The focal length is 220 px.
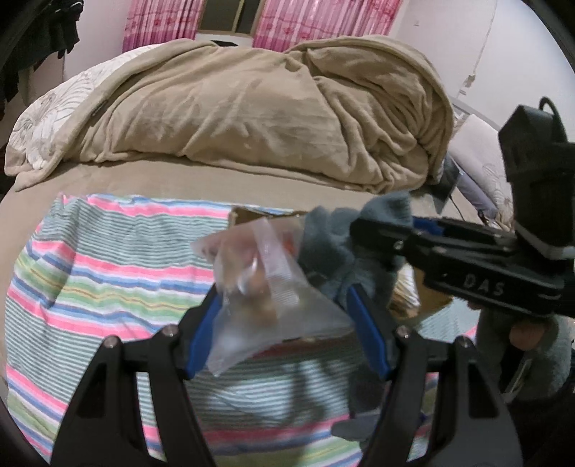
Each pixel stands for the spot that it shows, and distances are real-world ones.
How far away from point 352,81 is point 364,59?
0.07 metres

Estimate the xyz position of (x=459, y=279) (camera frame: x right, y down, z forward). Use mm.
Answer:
(74, 20, 71)

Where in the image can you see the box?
[251, 216]

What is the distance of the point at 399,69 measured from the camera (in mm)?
338

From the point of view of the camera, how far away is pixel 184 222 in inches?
9.60

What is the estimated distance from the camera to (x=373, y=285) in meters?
0.14

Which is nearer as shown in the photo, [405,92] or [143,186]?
[143,186]

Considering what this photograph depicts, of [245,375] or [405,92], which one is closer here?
[245,375]

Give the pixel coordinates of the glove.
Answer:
(333, 247)

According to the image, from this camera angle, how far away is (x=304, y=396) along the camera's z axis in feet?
0.53

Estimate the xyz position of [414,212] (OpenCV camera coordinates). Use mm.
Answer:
(366, -57, 549)

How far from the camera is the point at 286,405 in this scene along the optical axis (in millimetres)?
154

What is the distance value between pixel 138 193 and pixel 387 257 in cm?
36.0

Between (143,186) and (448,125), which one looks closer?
(143,186)

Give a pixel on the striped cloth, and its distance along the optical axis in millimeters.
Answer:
(107,279), 186 millimeters

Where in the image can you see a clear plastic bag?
[265,298]

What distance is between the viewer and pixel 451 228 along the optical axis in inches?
5.31

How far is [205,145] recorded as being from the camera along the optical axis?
36.1 cm

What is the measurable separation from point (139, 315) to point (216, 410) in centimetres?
11.3

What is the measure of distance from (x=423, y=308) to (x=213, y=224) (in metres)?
0.30

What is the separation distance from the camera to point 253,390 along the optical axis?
157mm
